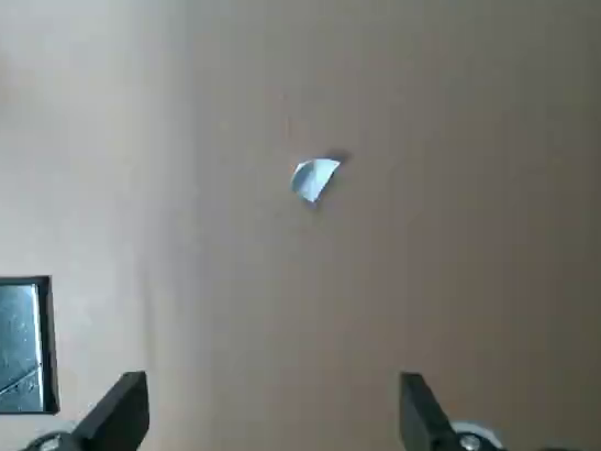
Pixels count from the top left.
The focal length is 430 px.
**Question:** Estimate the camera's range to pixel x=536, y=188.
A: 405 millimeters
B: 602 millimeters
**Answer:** B: 602 millimeters

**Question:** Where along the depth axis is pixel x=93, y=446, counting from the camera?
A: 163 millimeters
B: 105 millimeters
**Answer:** B: 105 millimeters

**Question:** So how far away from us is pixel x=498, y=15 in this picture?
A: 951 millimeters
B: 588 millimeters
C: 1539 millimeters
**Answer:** B: 588 millimeters

